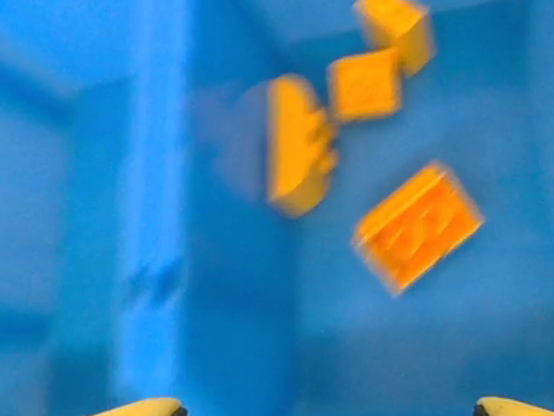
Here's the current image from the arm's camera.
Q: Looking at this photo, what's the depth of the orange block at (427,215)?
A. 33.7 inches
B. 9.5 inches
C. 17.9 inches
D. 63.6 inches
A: B
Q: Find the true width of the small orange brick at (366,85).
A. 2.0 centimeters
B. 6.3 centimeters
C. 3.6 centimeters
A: C
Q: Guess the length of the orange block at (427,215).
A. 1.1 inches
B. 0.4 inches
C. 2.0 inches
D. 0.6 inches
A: C
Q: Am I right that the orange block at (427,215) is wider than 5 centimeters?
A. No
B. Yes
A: A
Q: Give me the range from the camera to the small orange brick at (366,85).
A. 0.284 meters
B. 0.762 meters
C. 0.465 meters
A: A
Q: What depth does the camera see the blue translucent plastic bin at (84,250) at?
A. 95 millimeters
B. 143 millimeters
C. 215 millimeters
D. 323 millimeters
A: D
